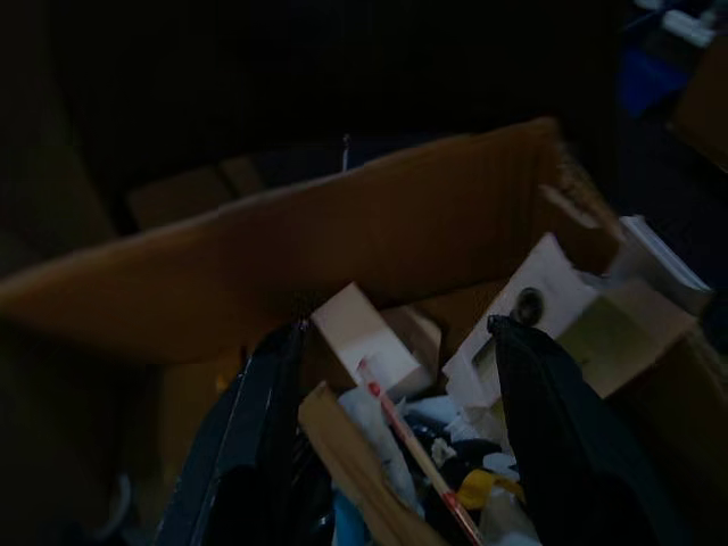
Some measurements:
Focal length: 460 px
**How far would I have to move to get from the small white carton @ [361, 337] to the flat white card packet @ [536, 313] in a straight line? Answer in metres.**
0.135 m

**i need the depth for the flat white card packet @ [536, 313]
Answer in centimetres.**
27.9 cm

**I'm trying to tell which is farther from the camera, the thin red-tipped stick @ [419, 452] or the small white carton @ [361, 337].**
the small white carton

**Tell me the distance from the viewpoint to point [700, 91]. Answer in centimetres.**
84.9 cm

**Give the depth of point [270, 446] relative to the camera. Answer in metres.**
0.072 m

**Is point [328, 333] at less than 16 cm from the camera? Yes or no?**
no

